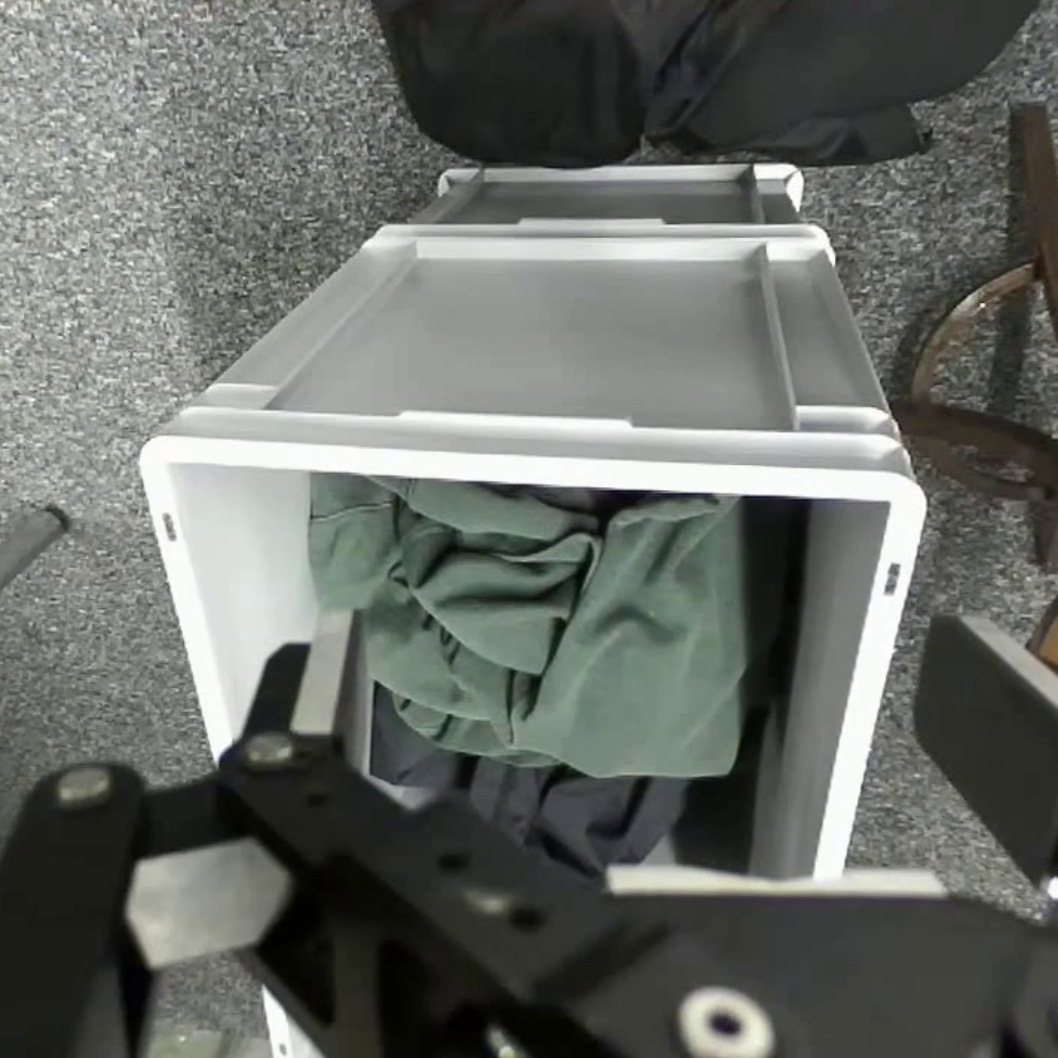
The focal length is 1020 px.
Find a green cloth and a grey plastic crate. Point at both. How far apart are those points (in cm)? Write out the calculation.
Green cloth: pixel (556, 621), depth: about 66.9 cm
Grey plastic crate: pixel (734, 193), depth: about 103.4 cm
Gap in the image plane: about 45.8 cm
Depth gap = 103.4 - 66.9 = 36.5 cm
Straight-line distance = sqrt(gap in the image plane^2 + depth gap^2) = sqrt(45.8^2 + 36.5^2) = 58.6 cm
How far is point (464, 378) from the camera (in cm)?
61.4
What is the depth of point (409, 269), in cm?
84.2
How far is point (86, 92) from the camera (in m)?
1.21
